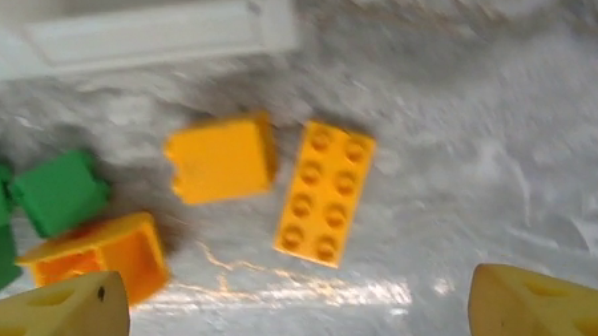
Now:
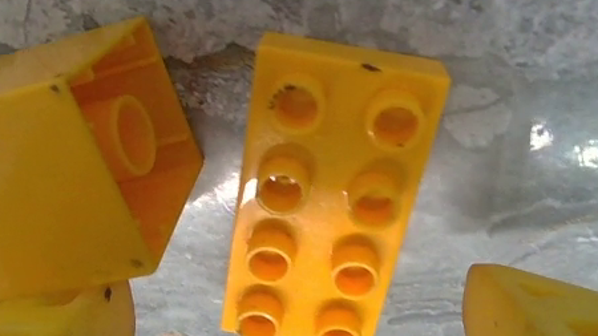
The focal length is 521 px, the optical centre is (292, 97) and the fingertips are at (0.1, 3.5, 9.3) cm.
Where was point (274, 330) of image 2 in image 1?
[298, 247]
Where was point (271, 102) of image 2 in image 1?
[310, 144]
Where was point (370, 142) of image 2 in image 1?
[345, 162]
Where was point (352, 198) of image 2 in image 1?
[336, 183]
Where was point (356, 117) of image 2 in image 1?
[340, 152]
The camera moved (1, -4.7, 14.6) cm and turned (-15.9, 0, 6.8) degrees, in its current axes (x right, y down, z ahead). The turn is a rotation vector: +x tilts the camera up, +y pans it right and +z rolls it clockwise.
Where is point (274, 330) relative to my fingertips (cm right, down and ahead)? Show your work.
Match in image 1: (298, 247)
Lens distortion: small
With the camera's turn undone = (298, 247) rotated by (15.9, 0, -6.8) degrees = (306, 97)
Parallax in y = 97 - 330 = -233 px
Pixels from centre = 97 - 97 = 0 px
Depth = (focal length * move down - pixels from centre * move ahead) / parallax = (521 * (-4.7) - 0 * 14.6) / (-233) = (-2448.7 - 0) / (-233) = -2448.7 / (-233) = 10.5 cm
Right of the camera = (x - centre x) * depth / focal length = (274 - 292) * 10.5 / 521 = -0.4 cm
Down from the camera = (y - centre y) * depth / focal length = (330 - 97) * 10.5 / 521 = 4.7 cm
Offset = (right, down, depth) - fingertips = (-0.4, 4.7, 10.5) - (0.1, 3.5, 9.3) = (-0.5, 1.2, 1.2) cm
Would closing now pinch that exact spot? maybe
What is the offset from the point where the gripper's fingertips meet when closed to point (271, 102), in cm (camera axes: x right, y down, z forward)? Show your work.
Match in image 1: (310, 144)
Lens distortion: small
With the camera's turn undone = (310, 144) rotated by (15.9, 0, -6.8) degrees = (307, -4)
Parallax in y = -4 - 102 = -106 px
Pixels from centre = -4 - 97 = -101 px
Depth = (focal length * move down - pixels from centre * move ahead) / parallax = (521 * (-4.7) - (-101) * 14.6) / (-106) = (-2448.7 - (-1474.6)) / (-106) = -974.1 / (-106) = 9.2 cm
Right of the camera = (x - centre x) * depth / focal length = (271 - 292) * 9.2 / 521 = -0.4 cm
Down from the camera = (y - centre y) * depth / focal length = (102 - 97) * 9.2 / 521 = 0.1 cm
Offset = (right, down, depth) - fingertips = (-0.4, 0.1, 9.2) - (0.1, 3.5, 9.3) = (-0.5, -3.4, -0.1) cm
Would closing now pinch that exact spot? no
